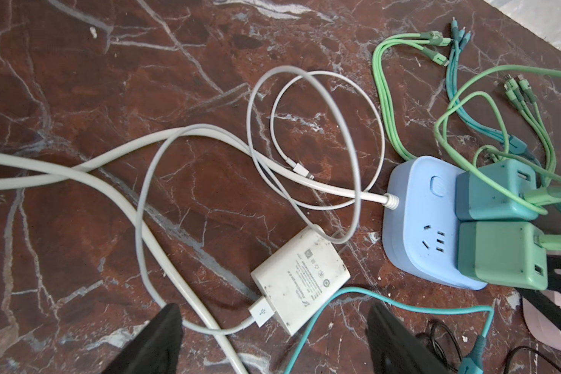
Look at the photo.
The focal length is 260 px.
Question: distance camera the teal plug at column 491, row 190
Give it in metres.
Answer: 0.198 m

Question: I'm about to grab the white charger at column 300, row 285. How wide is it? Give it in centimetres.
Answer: 6.0 cm

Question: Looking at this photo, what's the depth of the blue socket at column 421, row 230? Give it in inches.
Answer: 8.3 in

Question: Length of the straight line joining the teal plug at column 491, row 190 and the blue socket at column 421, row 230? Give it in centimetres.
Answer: 5.8 cm

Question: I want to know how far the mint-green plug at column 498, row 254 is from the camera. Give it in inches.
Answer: 7.3 in

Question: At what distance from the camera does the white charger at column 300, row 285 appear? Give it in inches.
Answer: 7.0 in

